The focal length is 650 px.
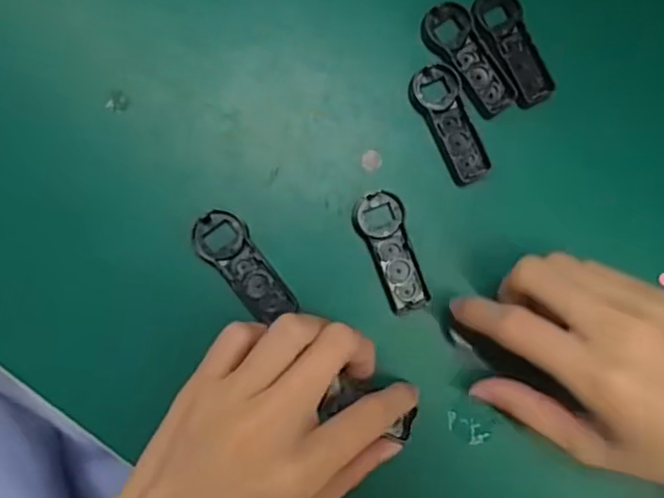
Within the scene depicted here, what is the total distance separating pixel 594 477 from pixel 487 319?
0.117 meters

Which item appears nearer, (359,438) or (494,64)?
(359,438)

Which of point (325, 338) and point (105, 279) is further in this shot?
point (105, 279)

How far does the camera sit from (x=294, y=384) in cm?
24.1

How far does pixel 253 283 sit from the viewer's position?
28.4 cm

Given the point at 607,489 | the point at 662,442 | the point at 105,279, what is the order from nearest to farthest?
the point at 662,442
the point at 607,489
the point at 105,279

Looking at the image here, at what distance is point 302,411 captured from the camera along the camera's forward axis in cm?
24.1

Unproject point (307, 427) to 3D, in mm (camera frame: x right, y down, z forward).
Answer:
(-8, 65, 241)

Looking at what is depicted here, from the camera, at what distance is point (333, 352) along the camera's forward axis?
24.8 cm

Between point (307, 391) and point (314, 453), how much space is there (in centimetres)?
2.2

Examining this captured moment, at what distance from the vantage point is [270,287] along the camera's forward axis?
284 millimetres

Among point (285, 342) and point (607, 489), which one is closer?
point (285, 342)

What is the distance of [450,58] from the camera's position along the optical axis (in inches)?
11.37

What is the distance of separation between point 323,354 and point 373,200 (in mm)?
77

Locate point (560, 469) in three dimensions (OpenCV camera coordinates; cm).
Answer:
(10.8, 10.4, 29.7)

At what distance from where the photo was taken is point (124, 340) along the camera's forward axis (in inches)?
14.02

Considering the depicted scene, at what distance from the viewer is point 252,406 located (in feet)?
0.776

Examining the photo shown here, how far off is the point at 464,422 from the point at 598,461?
64mm

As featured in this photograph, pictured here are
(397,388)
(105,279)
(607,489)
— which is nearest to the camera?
(397,388)

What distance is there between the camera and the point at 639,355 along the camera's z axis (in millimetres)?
223

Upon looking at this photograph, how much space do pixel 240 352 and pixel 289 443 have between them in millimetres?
38

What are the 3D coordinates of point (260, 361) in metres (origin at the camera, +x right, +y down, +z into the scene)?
(-0.025, 0.041, 0.241)
